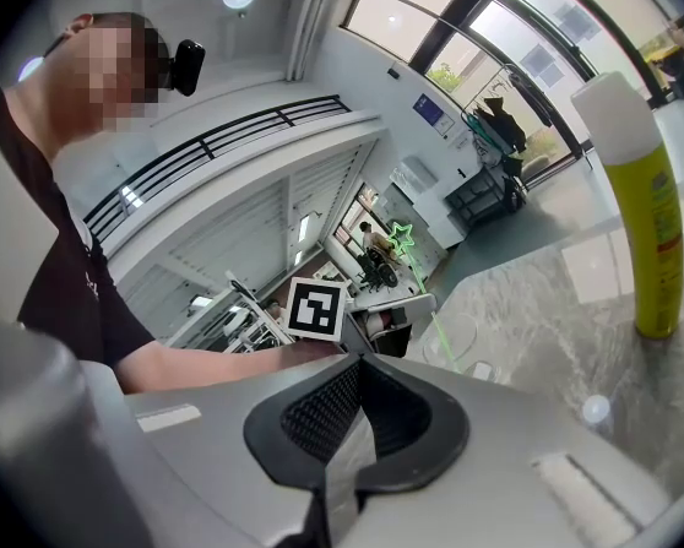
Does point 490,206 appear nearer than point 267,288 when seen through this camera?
Yes

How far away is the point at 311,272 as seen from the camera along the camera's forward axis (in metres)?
5.625

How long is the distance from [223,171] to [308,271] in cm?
407.4

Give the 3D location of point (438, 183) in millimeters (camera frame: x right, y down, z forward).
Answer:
(1582, -1512, 2607)

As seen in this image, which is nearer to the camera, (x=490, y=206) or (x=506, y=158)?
(x=506, y=158)

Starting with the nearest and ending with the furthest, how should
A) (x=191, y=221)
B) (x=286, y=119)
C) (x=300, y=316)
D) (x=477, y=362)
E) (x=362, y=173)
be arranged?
(x=300, y=316), (x=477, y=362), (x=191, y=221), (x=286, y=119), (x=362, y=173)

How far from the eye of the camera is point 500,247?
1584 millimetres

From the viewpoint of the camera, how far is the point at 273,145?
6.194 feet

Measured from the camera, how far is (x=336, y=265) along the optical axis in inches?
224.94

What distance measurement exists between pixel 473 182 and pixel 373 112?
212.9 centimetres

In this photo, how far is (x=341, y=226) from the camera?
17.649 feet

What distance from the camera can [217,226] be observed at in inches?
95.46

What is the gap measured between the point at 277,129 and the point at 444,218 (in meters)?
2.992

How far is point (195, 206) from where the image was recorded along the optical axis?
5.203 ft

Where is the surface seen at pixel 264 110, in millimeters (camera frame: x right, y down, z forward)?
(-1332, -2591, 2275)

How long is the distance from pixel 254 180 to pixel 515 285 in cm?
229.1

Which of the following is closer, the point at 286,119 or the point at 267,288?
the point at 286,119

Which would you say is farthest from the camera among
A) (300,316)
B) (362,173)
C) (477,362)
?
(362,173)

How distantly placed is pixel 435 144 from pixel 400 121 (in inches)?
29.03

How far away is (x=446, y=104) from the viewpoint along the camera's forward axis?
69.39 inches

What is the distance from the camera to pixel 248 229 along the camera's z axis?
311.7cm

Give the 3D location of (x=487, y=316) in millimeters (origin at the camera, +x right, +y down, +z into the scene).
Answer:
(274, 86, 287)
